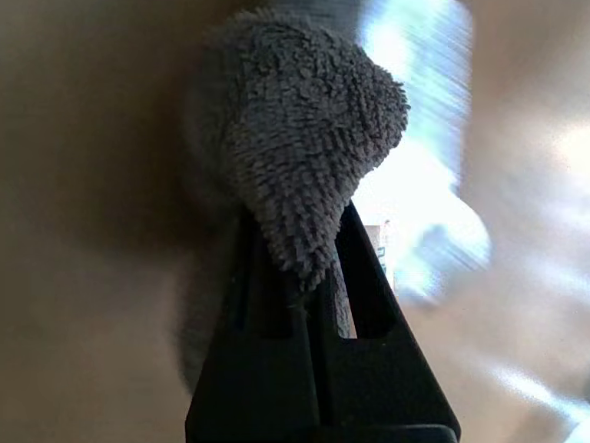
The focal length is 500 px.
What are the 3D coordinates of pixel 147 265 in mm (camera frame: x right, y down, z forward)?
(-56, 17, 185)

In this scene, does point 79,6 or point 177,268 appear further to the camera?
point 177,268

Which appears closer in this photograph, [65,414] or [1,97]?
[1,97]

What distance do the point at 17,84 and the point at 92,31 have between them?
2.8cm

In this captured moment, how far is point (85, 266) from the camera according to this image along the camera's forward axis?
0.548 feet

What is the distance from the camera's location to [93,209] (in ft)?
0.534

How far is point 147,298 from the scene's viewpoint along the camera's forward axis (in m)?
0.190

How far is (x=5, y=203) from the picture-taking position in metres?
0.141

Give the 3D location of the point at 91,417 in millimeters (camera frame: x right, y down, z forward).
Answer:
(-80, 77, 190)

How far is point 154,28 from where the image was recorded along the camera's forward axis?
16.0 centimetres

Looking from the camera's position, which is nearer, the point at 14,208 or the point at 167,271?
the point at 14,208

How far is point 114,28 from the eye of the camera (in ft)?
0.495

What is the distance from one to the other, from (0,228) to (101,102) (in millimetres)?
49

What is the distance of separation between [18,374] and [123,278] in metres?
0.047

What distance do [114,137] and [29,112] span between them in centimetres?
2.9

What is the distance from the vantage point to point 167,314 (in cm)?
20.0

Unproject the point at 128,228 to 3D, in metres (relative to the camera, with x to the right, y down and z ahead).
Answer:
(-0.060, 0.003, 0.175)

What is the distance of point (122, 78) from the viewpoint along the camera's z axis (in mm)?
157

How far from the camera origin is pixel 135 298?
0.186 meters

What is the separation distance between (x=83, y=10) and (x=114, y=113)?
0.032 m

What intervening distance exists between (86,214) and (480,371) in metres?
0.384
